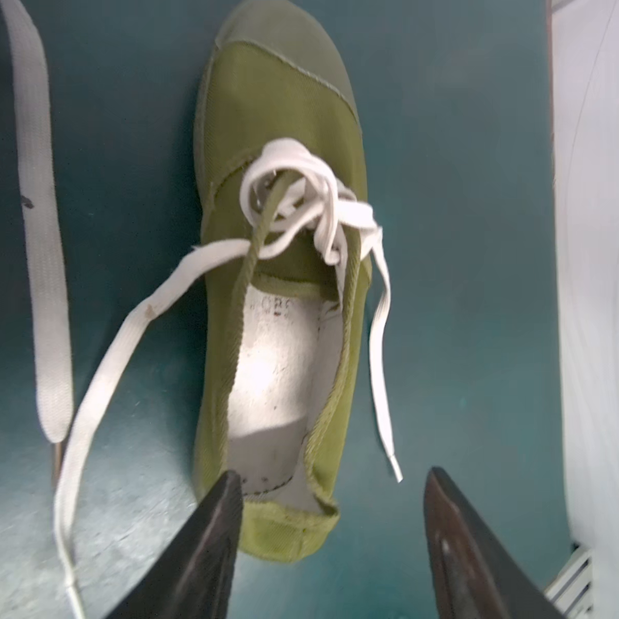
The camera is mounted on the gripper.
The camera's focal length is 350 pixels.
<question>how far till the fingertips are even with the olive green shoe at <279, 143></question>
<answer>8.1 cm</answer>
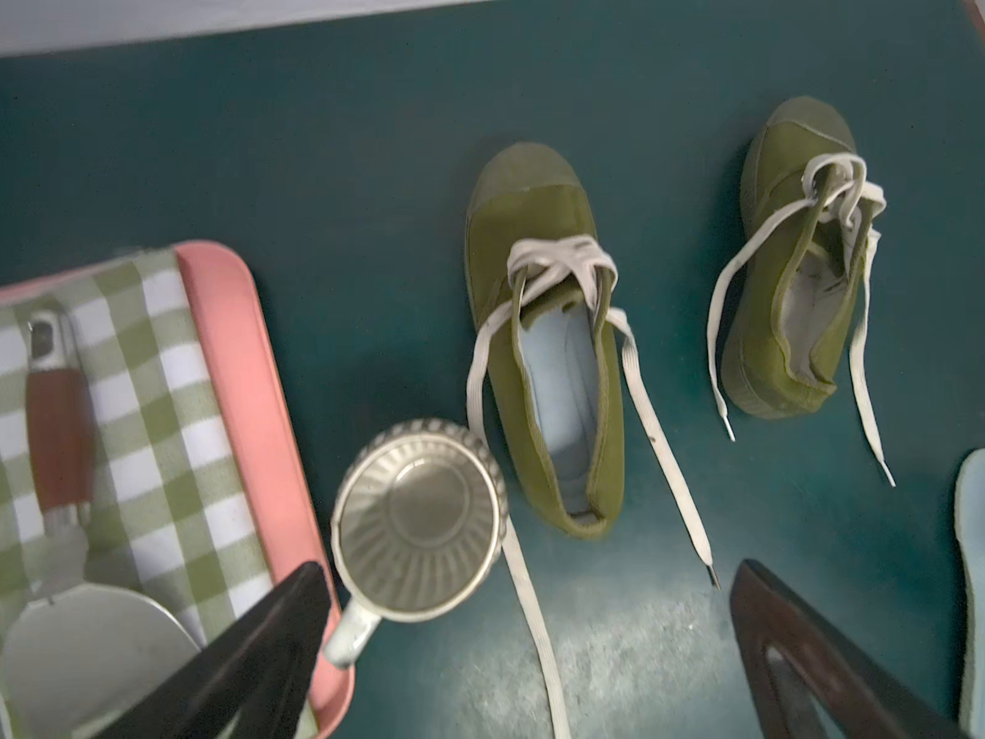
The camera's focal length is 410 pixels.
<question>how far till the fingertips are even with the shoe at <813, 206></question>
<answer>22.7 cm</answer>
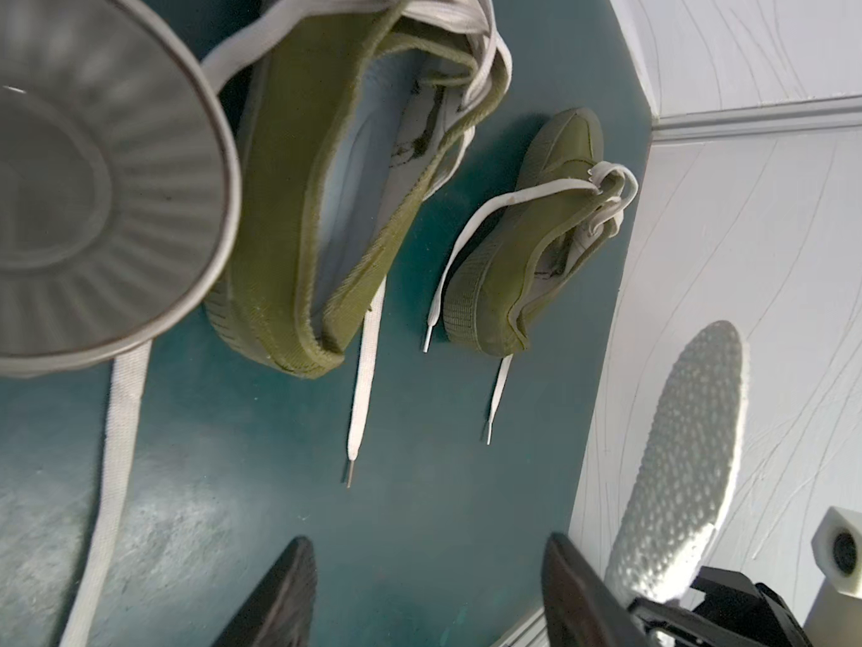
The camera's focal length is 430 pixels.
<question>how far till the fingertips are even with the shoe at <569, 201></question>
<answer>26.1 cm</answer>
